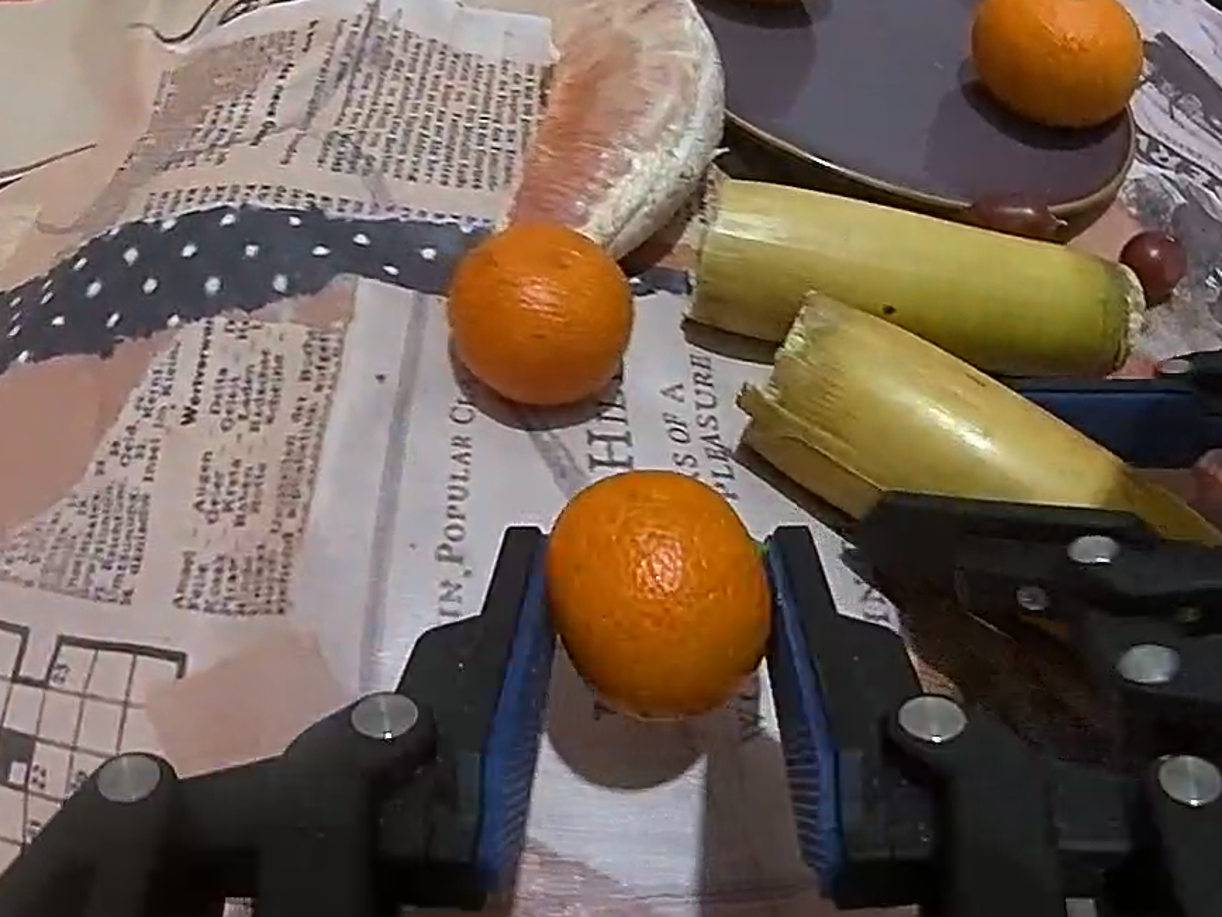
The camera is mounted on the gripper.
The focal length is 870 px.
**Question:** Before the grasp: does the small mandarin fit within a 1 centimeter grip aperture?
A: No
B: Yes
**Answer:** A

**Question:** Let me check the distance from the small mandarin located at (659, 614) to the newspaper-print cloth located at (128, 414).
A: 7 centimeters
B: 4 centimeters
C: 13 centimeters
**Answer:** C

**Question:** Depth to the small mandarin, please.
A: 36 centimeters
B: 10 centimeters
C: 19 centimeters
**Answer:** B

